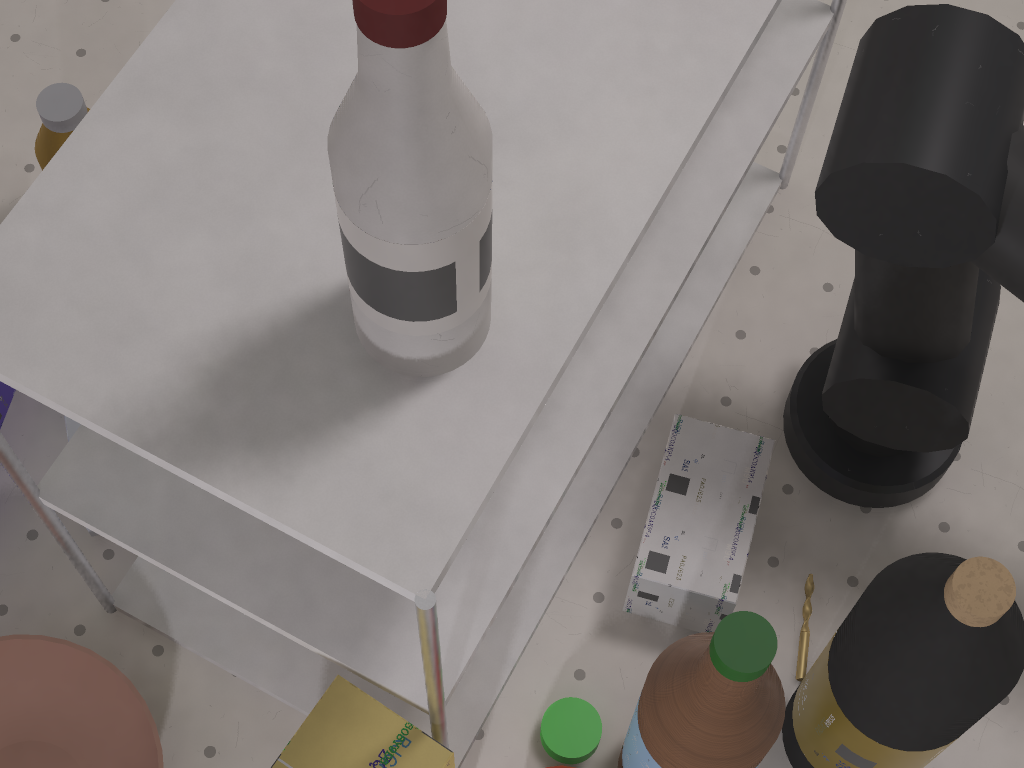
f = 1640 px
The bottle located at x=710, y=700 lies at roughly 0.82 m from the camera.
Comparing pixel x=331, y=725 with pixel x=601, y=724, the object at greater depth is pixel x=601, y=724.
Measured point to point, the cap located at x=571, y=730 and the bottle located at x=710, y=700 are 0.23 m apart.
